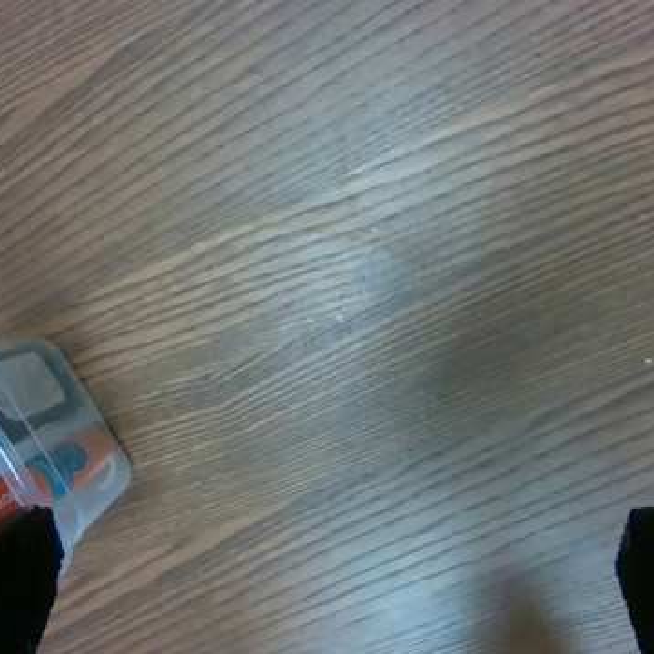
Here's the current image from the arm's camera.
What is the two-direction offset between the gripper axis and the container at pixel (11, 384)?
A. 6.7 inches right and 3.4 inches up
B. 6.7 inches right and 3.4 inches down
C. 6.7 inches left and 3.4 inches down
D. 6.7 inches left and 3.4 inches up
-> C. 6.7 inches left and 3.4 inches down
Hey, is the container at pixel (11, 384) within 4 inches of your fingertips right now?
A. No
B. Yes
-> A. No
